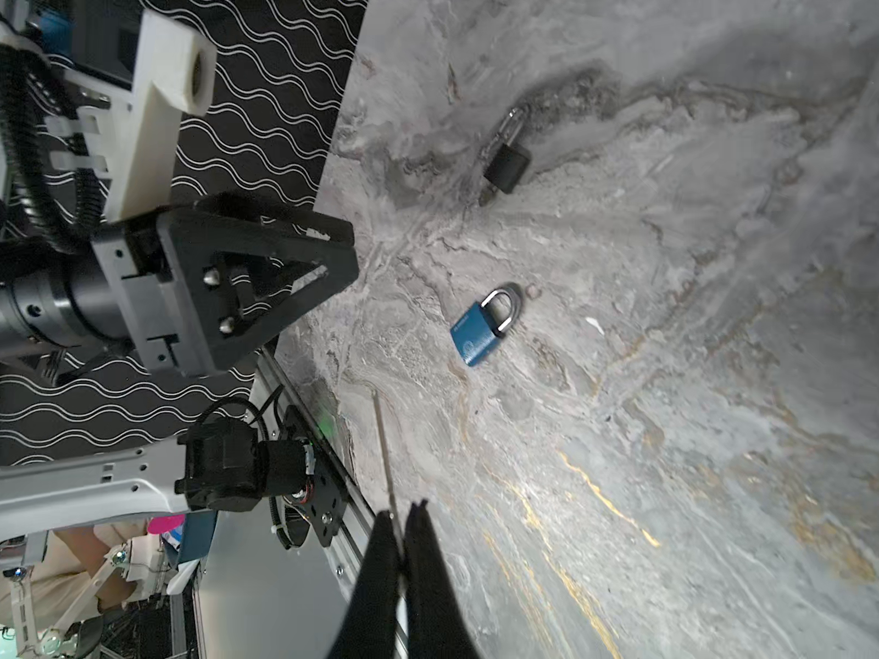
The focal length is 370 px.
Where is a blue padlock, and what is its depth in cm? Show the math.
Pixel: (476, 333)
Edge pixels: (470, 307), (501, 337)
Size in the image = √((501 − 470)² + (337 − 307)²) = 43 px
Physical size ≈ 3.3 cm
Depth = focal length × physical size / size in the image = 370 × 3.3 / 43 = 28.4 cm
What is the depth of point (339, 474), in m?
0.432
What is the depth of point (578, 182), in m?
0.255
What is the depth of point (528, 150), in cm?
29.3
